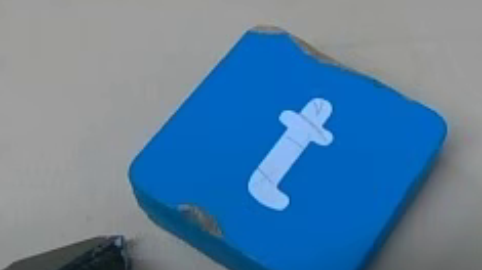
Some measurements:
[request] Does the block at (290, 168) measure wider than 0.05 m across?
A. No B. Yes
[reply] A. No
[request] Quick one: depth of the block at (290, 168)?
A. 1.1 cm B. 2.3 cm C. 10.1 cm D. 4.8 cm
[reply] C. 10.1 cm
